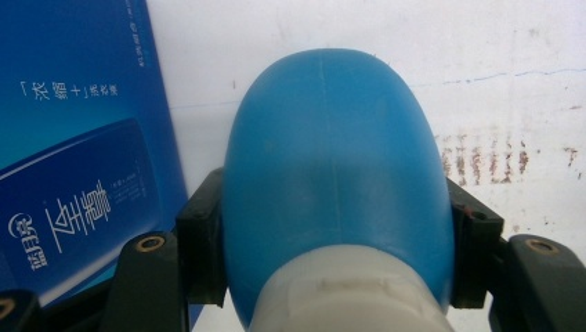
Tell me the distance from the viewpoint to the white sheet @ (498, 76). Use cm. about 20.4 centimeters
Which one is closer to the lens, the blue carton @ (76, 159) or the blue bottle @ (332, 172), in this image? the blue bottle
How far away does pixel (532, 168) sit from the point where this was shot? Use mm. about 220 millimeters
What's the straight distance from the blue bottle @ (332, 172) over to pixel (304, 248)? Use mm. about 20 millimeters
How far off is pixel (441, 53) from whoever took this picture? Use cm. about 20.2 centimeters
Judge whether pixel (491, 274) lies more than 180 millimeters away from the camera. nope
